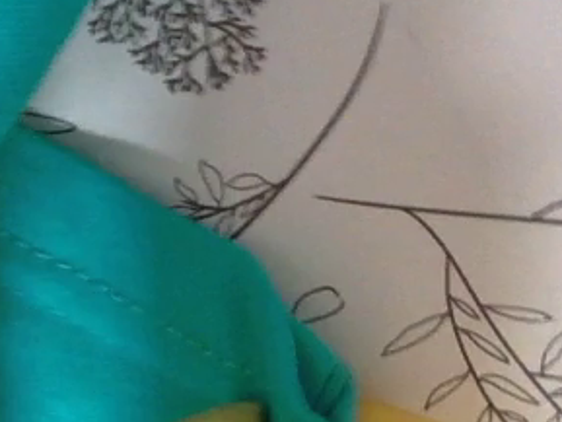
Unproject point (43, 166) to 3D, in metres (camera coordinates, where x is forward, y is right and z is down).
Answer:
(0.088, -0.027, -0.005)

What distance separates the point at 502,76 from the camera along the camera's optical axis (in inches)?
3.17

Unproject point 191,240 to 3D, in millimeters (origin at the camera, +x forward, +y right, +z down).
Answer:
(89, -10, 3)

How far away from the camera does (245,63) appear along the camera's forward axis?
0.272 ft

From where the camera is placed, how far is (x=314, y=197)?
0.087 m

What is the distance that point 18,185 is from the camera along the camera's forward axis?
8.9 centimetres

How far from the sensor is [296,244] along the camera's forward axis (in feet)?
0.291

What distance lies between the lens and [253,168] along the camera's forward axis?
0.087 metres

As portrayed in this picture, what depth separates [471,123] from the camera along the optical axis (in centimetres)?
8.2

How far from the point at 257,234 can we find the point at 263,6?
0.026 meters

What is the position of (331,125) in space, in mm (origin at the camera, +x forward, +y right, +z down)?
(84, 6, -10)

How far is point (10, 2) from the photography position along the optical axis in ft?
0.259

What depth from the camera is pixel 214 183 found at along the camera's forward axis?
8.8 cm

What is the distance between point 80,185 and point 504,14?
0.051m

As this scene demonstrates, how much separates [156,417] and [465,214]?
0.045 meters

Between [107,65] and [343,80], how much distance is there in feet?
0.087
